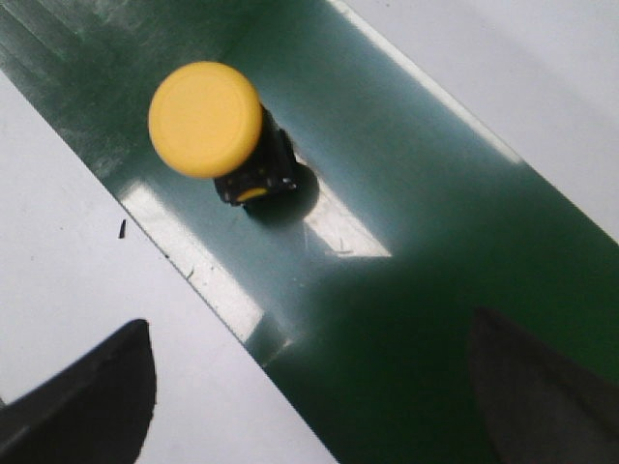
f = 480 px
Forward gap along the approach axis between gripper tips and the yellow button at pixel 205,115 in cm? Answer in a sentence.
The approach-axis offset between the TCP and the yellow button at pixel 205,115 is 4.7 cm.
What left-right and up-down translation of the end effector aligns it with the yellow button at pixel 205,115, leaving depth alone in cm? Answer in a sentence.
For a straight-on approach to the yellow button at pixel 205,115, shift the end effector 3.4 cm left and 5.0 cm up.
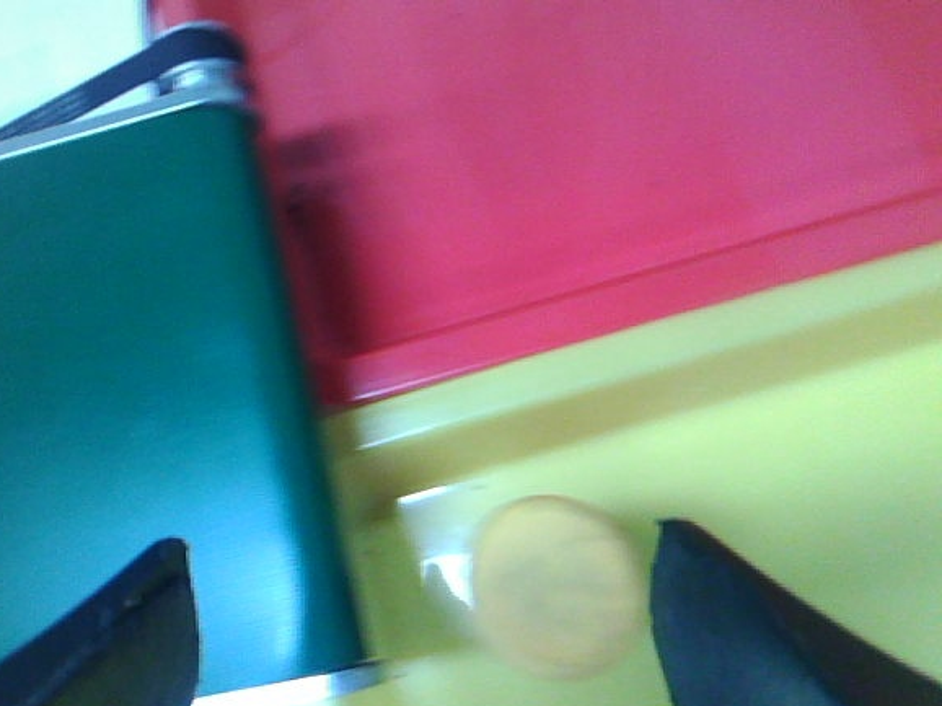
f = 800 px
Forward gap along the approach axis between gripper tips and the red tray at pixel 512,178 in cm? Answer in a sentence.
The approach-axis offset between the TCP and the red tray at pixel 512,178 is 18.7 cm.
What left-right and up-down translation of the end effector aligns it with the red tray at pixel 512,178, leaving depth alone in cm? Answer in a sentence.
For a straight-on approach to the red tray at pixel 512,178, shift the end effector 2.9 cm right and 3.6 cm up.
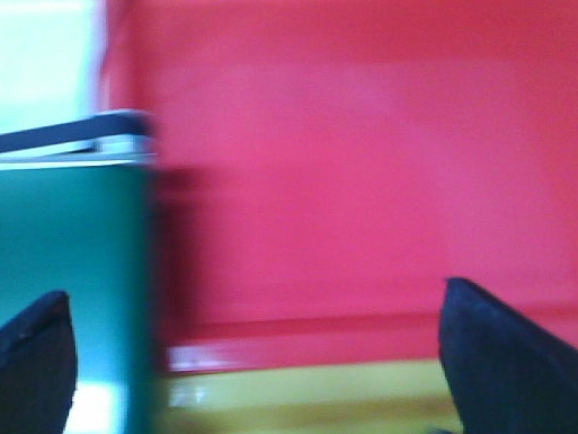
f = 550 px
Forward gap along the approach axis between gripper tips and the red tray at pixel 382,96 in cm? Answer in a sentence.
The approach-axis offset between the TCP and the red tray is 22.7 cm.
